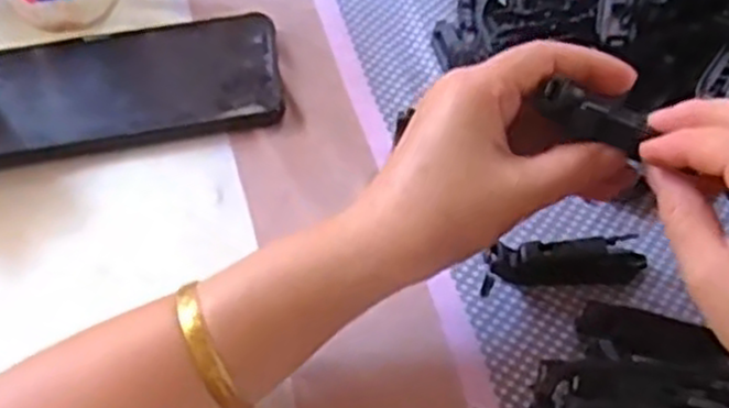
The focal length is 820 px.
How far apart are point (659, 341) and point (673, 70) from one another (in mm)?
143

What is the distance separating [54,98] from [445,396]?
25.9 centimetres

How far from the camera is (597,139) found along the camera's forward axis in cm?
31.9

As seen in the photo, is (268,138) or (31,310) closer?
(31,310)

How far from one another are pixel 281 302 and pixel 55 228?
0.165m

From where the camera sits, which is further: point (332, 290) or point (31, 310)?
point (31, 310)

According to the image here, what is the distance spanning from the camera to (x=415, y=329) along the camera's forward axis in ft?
1.227

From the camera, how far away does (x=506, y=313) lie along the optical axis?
0.372m

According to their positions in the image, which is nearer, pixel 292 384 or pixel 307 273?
pixel 307 273

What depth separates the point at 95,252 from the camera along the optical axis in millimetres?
404

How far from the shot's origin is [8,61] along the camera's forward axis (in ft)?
1.526

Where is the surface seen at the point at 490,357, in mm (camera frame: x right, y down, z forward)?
(56, 69, 361)

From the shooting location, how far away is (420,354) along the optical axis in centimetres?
36.8

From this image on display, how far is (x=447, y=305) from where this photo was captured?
37.6cm

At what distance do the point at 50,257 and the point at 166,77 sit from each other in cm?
11.4

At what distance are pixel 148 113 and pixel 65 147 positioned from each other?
44mm

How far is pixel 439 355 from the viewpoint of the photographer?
1.199 feet

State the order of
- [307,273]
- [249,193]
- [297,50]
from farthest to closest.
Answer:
1. [297,50]
2. [249,193]
3. [307,273]

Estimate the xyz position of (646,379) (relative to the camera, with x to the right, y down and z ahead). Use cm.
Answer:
(11.4, 7.1, 32.2)

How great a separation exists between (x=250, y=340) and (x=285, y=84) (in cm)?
18.4

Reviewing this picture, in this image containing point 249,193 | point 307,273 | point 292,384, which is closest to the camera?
point 307,273

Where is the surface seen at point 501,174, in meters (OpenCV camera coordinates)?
(0.051, -0.011, 0.302)

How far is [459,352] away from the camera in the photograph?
1.196 ft
